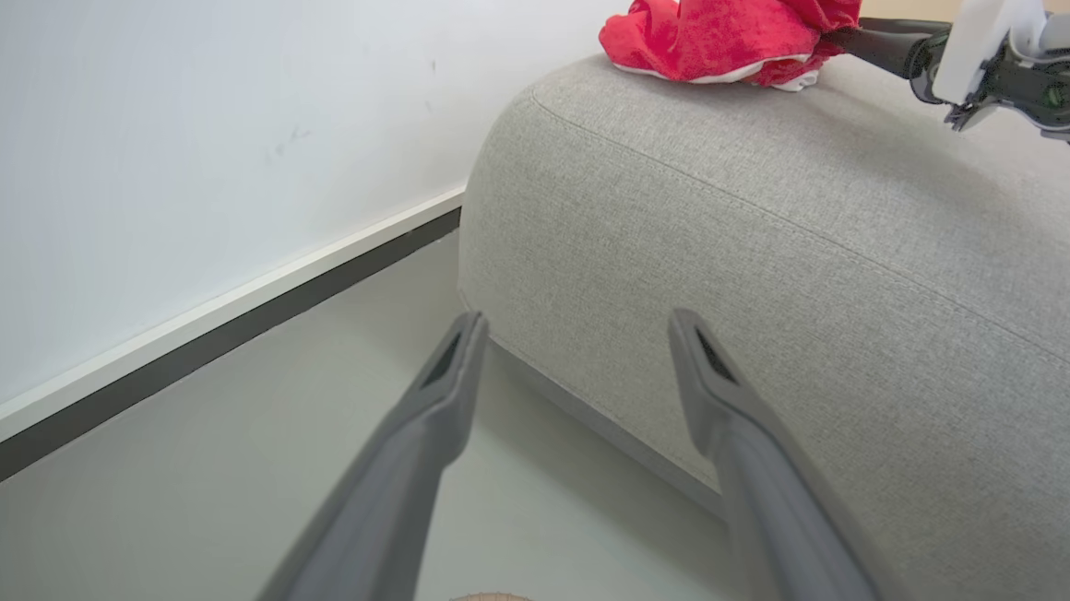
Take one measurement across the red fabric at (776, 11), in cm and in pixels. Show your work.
Physical size ~ 16.2 cm
Edge pixels: (629, 11), (859, 11)
Size in pixels = 859 - 629 = 230 px
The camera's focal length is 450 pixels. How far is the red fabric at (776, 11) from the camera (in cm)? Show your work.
Depth = focal length * physical size / size in pixels = 450 * 16.2 / 230 = 31.7 cm
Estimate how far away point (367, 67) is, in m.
0.466
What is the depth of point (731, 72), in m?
0.305
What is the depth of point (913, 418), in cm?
25.4
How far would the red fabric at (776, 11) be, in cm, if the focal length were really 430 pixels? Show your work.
Depth = focal length * physical size / size in pixels = 430 * 16.2 / 230 = 30.3 cm
